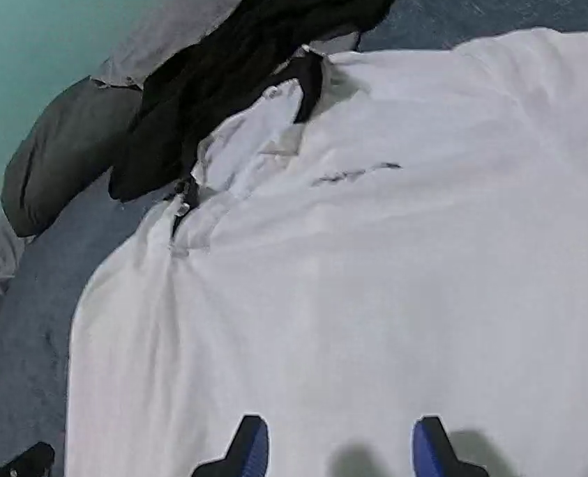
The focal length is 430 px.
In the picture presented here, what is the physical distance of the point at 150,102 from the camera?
626mm

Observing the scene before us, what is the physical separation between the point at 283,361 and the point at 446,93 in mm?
185

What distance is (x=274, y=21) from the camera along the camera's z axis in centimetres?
49.9

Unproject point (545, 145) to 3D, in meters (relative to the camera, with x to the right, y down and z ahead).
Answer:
(0.113, -0.049, 0.172)

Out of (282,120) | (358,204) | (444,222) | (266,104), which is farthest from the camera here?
(266,104)

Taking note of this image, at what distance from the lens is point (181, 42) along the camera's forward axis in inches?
25.84

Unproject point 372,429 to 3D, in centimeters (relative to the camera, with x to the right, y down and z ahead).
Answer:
(2.8, 6.8, 14.2)

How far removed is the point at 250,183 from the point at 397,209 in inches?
5.14

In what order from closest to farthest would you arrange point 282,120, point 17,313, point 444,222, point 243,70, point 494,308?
point 494,308 < point 444,222 < point 282,120 < point 243,70 < point 17,313

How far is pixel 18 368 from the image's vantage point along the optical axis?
20.04 inches

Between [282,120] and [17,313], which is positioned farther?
[17,313]

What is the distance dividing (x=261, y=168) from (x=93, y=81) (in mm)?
726

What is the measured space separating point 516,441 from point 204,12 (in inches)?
29.04

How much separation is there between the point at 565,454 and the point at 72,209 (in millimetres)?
992

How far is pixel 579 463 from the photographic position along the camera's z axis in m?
0.091

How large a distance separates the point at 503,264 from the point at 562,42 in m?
0.157

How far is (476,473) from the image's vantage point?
79 mm

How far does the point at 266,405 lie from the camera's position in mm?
178

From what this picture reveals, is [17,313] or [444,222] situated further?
[17,313]

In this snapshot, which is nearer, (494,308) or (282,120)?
(494,308)

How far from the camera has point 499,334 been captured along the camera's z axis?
135 mm

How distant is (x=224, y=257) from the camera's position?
0.869 ft

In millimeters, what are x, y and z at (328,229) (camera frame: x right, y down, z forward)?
(18, -5, 227)
